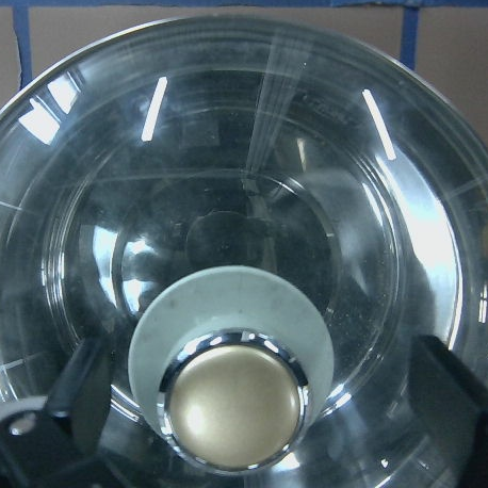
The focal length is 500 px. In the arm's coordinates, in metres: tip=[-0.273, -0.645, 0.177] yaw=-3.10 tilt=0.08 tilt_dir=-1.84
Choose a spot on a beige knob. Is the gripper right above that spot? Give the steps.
Beige knob: at (236, 402)
Spot straight below the gripper: (257, 351)
Error right in the picture ≈ -0.007 m
Error up in the picture ≈ -0.007 m
Picture right, in the arm's axes = (cos(yaw), sin(yaw)) = (cos(-3.10), sin(-3.10)) = (-0.999, -0.042)
Picture up, in the arm's axes = (-sin(yaw), cos(yaw)) = (0.042, -0.999)
Move = error right × picture right + error up × picture up = -0.007 × (-0.999, -0.042) + (-0.007) × (0.042, -0.999) = (0.007, 0.007) m
Goal = tip + move = (-0.273, -0.645) + (0.007, 0.007) = (-0.266, -0.638) m
Distance to move = √(0.007² + 0.007²) = 0.010 m
Lined up (within 0.02 m)? 0.010 < 0.02, so yes
